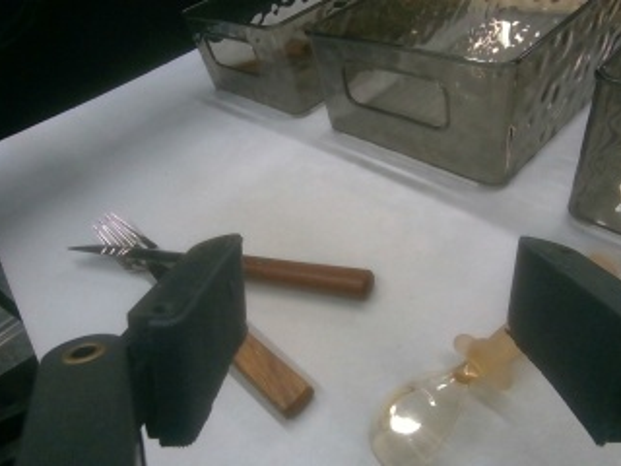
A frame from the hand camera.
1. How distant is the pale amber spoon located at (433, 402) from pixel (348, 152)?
19.3 centimeters.
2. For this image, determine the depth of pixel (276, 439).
17.2 centimeters.
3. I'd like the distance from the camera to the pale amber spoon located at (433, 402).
16.1 centimeters.
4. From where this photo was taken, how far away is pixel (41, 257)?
30.6 centimeters.
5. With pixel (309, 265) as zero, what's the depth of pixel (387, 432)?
-5.9 centimeters.
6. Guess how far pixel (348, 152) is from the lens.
30.7 centimeters.
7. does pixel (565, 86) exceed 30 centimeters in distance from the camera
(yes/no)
No.
